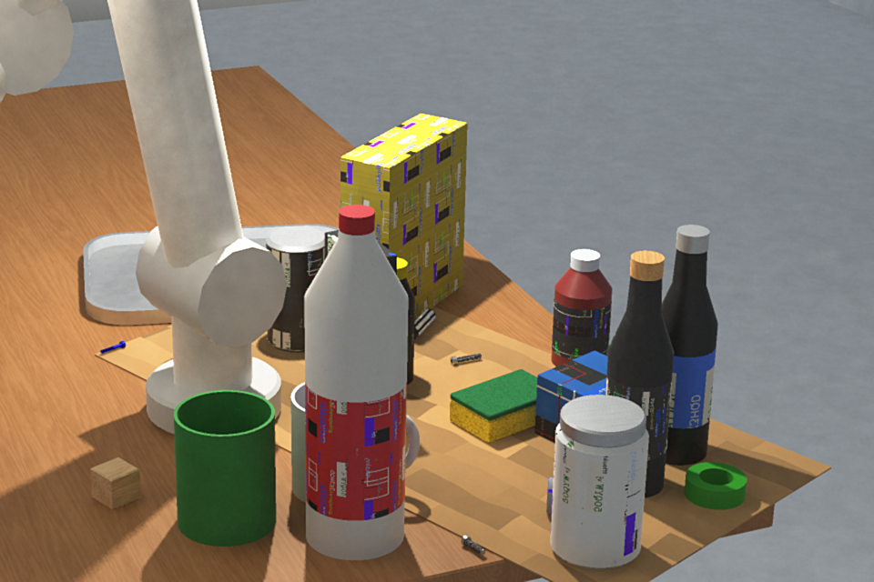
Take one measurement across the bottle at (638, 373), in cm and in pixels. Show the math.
Actual size ≈ 5.9 cm
Endpoints: (607, 371), (672, 376)
Apparent size = √((672 − 607)² + (376 − 371)²) = 65 px
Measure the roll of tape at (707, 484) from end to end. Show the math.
Actual size ≈ 5.5 cm
Endpoints: (685, 482), (744, 488)
Apparent size = √((744 − 685)² + (488 − 482)²) = 59 px
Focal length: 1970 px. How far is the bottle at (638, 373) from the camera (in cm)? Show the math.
Depth = focal length × actual size / apparent size = 1970 × 5.9 / 65 = 178.8 cm
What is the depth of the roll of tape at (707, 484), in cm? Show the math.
Depth = focal length × actual size / apparent size = 1970 × 5.5 / 59 = 183.6 cm
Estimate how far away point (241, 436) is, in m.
1.71
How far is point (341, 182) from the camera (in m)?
2.10
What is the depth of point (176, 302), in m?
1.88
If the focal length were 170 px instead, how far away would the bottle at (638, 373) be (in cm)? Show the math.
Depth = focal length × actual size / apparent size = 170 × 5.9 / 65 = 15.4 cm
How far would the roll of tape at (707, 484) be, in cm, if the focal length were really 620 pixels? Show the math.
Depth = focal length × actual size / apparent size = 620 × 5.5 / 59 = 57.8 cm
